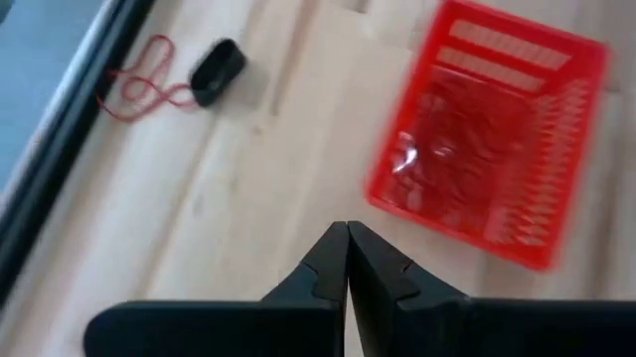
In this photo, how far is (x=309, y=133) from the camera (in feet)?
0.835

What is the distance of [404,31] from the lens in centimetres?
27.1

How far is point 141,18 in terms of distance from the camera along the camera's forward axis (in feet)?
0.903

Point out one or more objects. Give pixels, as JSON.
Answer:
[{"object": "red band", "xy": [144, 84]}, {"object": "black band", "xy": [216, 72]}]

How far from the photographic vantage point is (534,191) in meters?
0.209

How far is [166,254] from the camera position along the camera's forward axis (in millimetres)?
238

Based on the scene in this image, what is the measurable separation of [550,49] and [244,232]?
24.6 centimetres

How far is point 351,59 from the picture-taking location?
0.877ft

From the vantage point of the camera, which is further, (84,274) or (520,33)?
(84,274)

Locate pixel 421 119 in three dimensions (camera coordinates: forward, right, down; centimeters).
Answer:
(24.7, 7.8, -4.8)

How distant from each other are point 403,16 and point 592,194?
0.672 ft

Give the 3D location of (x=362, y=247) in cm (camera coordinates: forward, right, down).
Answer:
(8.3, 1.1, 1.7)

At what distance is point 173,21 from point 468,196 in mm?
284

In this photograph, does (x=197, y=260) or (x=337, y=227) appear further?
(x=197, y=260)

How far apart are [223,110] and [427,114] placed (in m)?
0.162

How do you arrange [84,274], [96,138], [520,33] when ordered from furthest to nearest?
1. [96,138]
2. [84,274]
3. [520,33]

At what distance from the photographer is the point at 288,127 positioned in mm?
256

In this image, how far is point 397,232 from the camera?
0.777 feet
